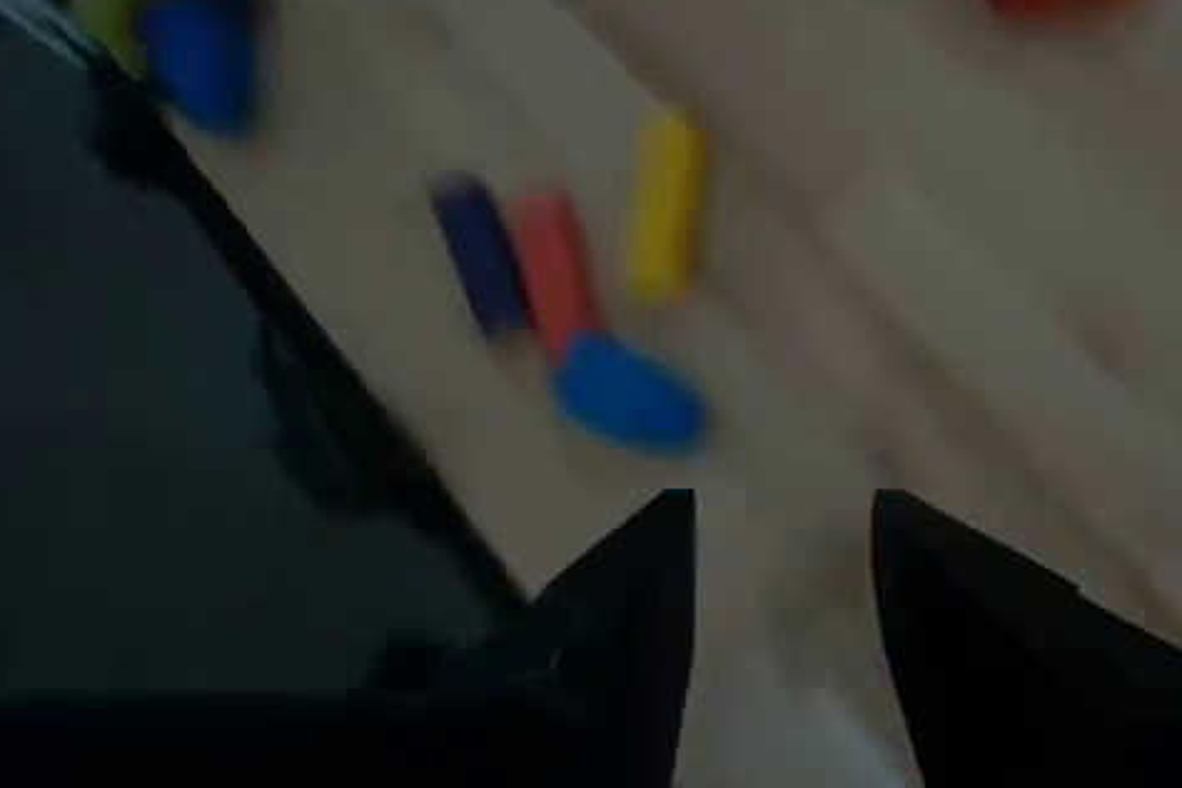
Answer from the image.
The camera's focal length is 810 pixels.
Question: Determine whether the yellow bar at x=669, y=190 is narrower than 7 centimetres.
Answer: Yes

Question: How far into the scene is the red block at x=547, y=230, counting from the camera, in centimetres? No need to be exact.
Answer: 36 centimetres

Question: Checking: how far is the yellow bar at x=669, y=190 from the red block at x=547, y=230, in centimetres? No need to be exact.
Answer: 6 centimetres

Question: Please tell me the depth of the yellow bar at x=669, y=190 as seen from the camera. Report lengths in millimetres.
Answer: 345 millimetres

